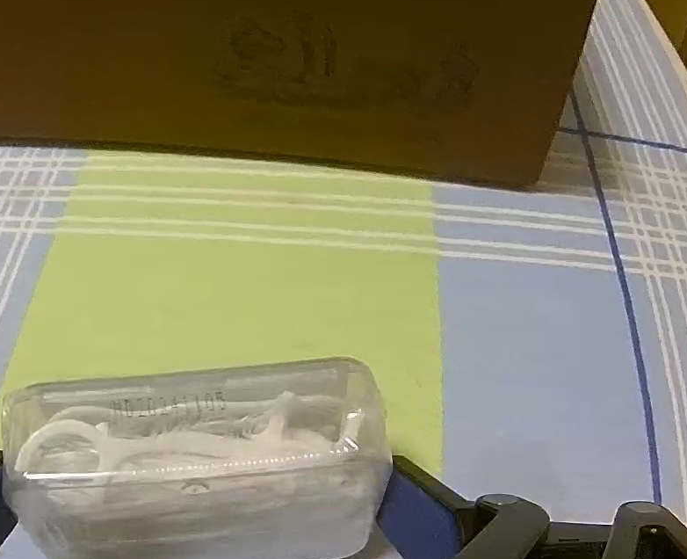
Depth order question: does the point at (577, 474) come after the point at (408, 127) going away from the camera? No.
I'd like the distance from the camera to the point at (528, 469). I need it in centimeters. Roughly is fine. 20 cm.
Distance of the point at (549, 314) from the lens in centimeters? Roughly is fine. 23 cm.
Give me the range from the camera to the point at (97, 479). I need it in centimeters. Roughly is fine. 11 cm.
